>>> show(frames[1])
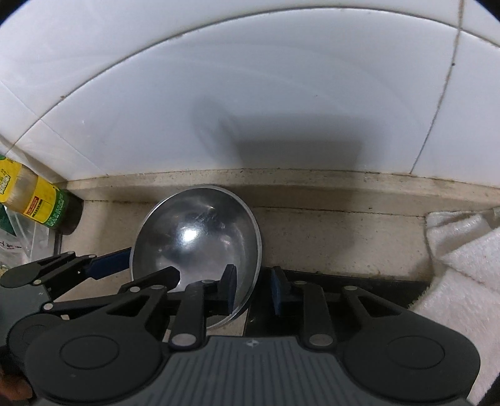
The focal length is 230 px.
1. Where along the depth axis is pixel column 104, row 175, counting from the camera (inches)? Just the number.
10.1
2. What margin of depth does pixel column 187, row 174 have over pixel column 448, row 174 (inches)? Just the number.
3.2
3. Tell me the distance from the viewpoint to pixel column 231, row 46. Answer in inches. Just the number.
3.5
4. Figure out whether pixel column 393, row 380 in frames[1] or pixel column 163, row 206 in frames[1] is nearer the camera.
pixel column 393, row 380 in frames[1]
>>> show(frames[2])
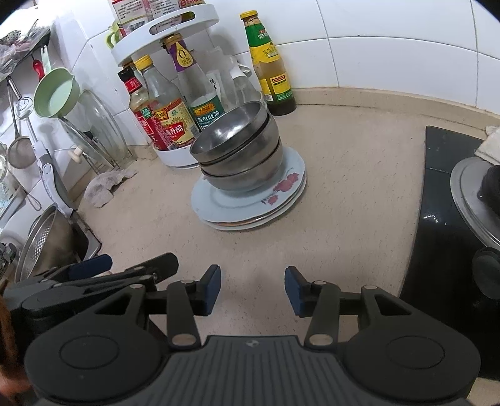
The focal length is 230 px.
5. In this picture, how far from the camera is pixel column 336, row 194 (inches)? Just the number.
12.1
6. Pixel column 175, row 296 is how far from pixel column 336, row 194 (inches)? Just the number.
10.9
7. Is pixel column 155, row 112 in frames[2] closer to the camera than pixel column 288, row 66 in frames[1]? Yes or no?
no
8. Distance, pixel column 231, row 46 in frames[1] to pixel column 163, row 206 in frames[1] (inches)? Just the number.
4.9
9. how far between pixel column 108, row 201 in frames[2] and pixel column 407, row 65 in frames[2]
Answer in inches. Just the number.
31.1
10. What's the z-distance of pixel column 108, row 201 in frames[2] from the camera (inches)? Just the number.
21.5
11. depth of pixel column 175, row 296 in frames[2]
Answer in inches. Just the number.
3.2
